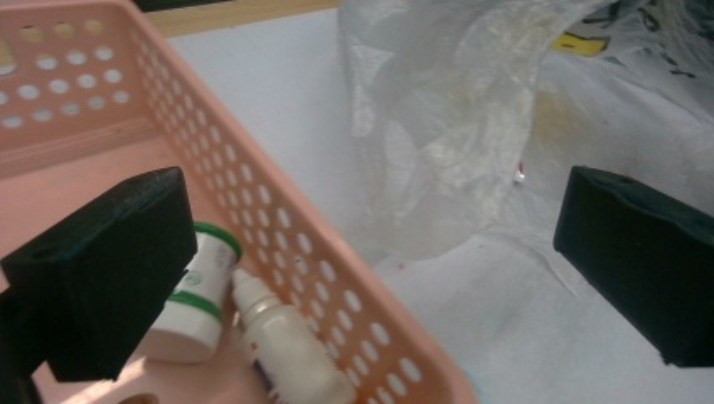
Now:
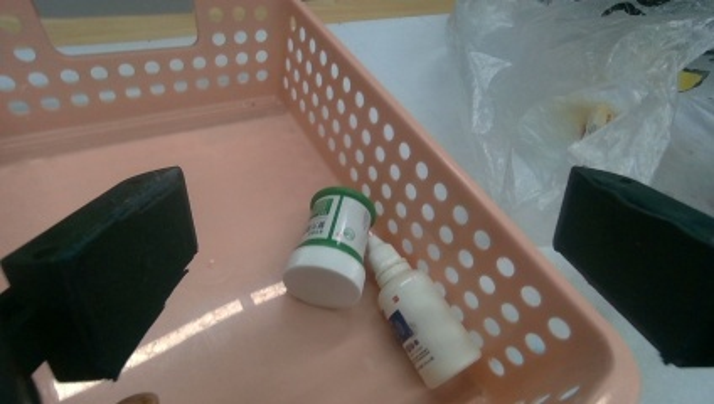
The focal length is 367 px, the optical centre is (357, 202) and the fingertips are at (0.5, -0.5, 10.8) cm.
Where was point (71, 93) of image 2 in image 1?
out of view
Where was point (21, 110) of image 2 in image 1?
out of view
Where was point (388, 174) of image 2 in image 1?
[243, 199]
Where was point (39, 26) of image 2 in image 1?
out of view
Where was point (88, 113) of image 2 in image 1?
out of view
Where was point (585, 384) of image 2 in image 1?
out of view
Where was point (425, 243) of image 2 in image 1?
[289, 274]
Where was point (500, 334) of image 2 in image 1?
[367, 373]
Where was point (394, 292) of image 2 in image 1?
[254, 336]
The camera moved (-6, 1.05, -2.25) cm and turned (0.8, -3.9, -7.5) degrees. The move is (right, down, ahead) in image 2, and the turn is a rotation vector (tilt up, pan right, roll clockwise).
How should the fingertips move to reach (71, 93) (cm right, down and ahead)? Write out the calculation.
Same point in image 1: out of view, so can't triangulate
Depth by eye ≈ 22.3 cm
Right of the camera ≈ -17.6 cm
Down from the camera ≈ -6.7 cm
From the fingertips = (right, down, depth) − fingertips = (-17.6, -6.7, 22.3) − (0.5, -0.5, 10.8) = (-18.1, -6.2, 11.5) cm
If I closed now, would that point be between the fingertips? no
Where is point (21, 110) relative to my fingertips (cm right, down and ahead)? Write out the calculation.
Same point in image 1: out of view, so can't triangulate
Depth by eye ≈ 21.6 cm
Right of the camera ≈ -20.0 cm
Down from the camera ≈ -5.5 cm
From the fingertips = (right, down, depth) − fingertips = (-20.0, -5.5, 21.6) − (0.5, -0.5, 10.8) = (-20.5, -5.0, 10.8) cm
If I closed now, would that point be between the fingertips? no
